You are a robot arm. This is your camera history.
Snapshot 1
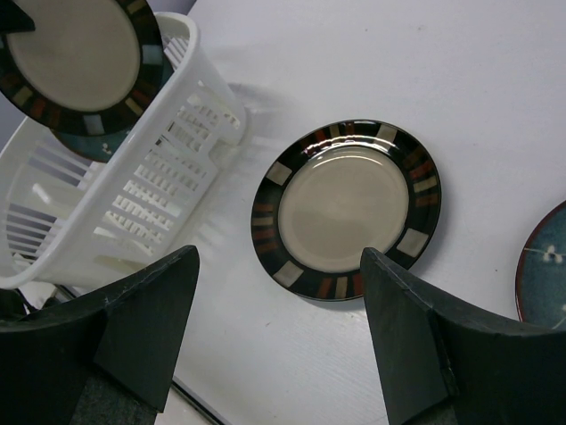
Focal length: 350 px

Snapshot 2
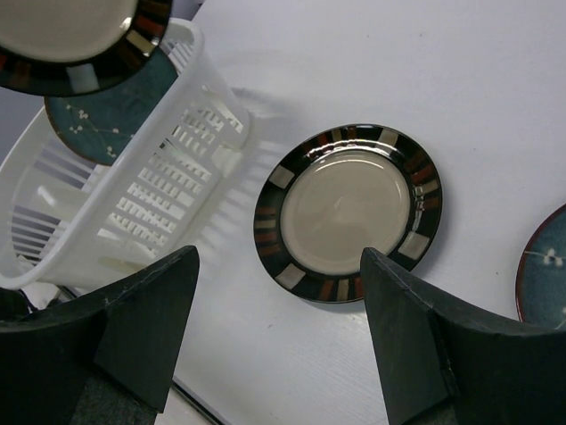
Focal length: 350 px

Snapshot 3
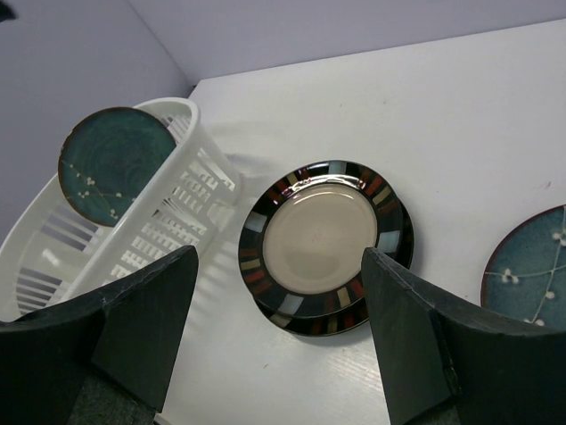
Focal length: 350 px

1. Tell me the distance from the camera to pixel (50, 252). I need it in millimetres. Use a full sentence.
Along the camera's viewing axis, pixel (50, 252) is 616 millimetres out.
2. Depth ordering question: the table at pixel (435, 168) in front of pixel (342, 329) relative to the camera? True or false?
False.
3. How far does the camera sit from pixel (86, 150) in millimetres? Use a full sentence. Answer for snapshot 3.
Measured from the camera, pixel (86, 150) is 560 millimetres away.
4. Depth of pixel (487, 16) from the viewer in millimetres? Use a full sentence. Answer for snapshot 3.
The depth of pixel (487, 16) is 534 millimetres.
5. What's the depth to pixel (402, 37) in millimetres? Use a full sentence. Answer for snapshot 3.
The distance between the camera and pixel (402, 37) comes out to 620 millimetres.
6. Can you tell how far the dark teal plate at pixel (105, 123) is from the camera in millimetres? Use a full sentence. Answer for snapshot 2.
The camera sees the dark teal plate at pixel (105, 123) at a depth of 532 millimetres.
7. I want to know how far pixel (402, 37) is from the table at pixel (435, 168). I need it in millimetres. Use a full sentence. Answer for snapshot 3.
Measured point to point, pixel (402, 37) and the table at pixel (435, 168) are 306 millimetres apart.
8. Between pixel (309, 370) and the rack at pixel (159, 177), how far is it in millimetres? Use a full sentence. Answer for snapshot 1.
From the rack at pixel (159, 177) to pixel (309, 370) it is 298 millimetres.
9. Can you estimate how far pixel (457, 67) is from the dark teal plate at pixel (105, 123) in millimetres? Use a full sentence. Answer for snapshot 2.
distance from the dark teal plate at pixel (105, 123) to pixel (457, 67) is roughly 501 millimetres
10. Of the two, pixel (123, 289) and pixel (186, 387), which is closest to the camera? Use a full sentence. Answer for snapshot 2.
Of pixel (123, 289) and pixel (186, 387), the lower depth value goes to pixel (123, 289).
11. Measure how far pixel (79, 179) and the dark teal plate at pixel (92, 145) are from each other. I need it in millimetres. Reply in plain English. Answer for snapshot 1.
Straight-line distance, pixel (79, 179) to the dark teal plate at pixel (92, 145): 143 millimetres.
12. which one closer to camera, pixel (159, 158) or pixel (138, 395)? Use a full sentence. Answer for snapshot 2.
Of pixel (138, 395) and pixel (159, 158), the one nearer the lens is pixel (138, 395).
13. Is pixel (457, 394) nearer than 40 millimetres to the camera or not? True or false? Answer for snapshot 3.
False.
